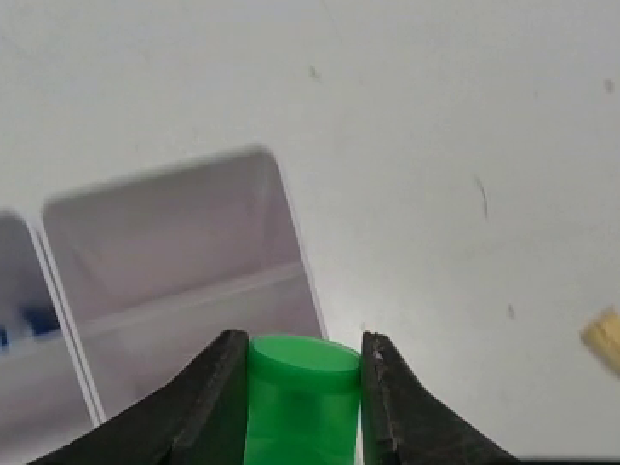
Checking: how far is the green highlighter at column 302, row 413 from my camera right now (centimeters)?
12.8 cm, roughly.
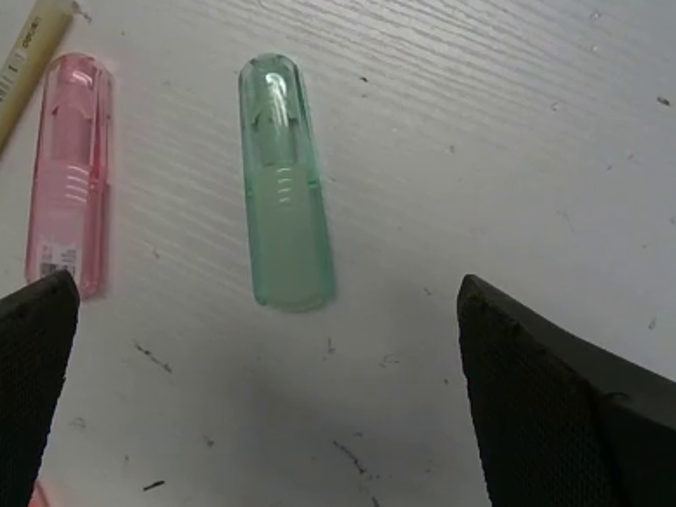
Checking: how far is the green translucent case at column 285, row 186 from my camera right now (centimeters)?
22.3 cm, roughly.
